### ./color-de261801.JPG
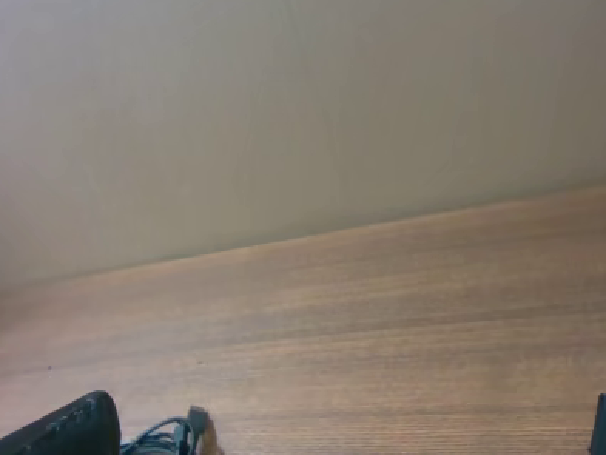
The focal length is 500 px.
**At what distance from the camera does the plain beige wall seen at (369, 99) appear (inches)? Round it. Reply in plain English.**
The plain beige wall seen at (369, 99) is at a depth of 24 inches.

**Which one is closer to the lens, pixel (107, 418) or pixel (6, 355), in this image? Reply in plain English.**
Comparing pixel (107, 418) with pixel (6, 355), the nearer to the camera is pixel (107, 418).

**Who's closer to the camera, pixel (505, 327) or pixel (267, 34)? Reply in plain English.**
Of pixel (505, 327) and pixel (267, 34), the camera is closer to pixel (505, 327).

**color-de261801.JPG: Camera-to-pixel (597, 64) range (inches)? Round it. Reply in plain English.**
The z-distance from the camera to pixel (597, 64) is 20 inches.

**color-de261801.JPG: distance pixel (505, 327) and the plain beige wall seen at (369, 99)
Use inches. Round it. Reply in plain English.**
Pixel (505, 327) and the plain beige wall seen at (369, 99) are 13 inches apart.

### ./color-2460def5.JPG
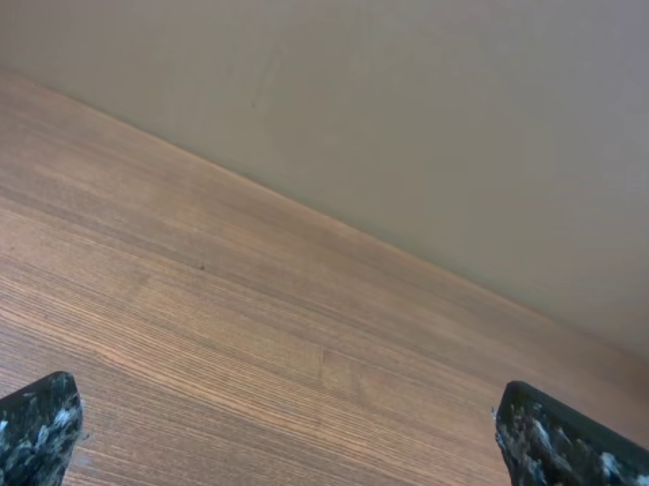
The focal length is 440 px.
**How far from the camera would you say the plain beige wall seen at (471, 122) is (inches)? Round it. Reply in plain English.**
From where the picture was taken, the plain beige wall seen at (471, 122) is about 23 inches away.

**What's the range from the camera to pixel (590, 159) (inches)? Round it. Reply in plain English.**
From the viewpoint of this photo, pixel (590, 159) is 24 inches away.

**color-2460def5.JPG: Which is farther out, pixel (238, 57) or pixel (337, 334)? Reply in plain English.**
Comparing pixel (238, 57) with pixel (337, 334), the object at greater depth is pixel (238, 57).

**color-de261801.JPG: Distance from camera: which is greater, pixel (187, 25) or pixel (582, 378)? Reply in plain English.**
When pixel (187, 25) and pixel (582, 378) are compared by camera distance, the farther is pixel (187, 25).

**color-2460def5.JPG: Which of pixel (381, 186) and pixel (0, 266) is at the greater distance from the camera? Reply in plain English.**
As for pixel (381, 186) and pixel (0, 266), the farther away is pixel (381, 186).

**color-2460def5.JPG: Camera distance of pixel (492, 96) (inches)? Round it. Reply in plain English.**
The camera is separated from pixel (492, 96) by 22 inches.

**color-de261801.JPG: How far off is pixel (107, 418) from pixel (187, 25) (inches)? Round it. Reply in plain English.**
Between pixel (187, 25) and pixel (107, 418), the distance is 24 inches.

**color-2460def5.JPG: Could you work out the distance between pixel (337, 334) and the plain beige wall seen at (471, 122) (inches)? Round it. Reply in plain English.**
The actual distance between pixel (337, 334) and the plain beige wall seen at (471, 122) is close to 14 inches.

